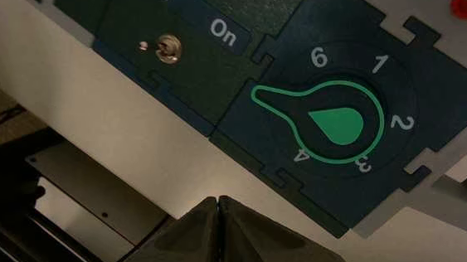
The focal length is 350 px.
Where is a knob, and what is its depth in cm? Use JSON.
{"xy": [333, 123], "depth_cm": 16.9}
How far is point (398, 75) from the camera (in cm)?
16.9
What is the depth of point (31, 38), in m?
0.352
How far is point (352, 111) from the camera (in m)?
0.164
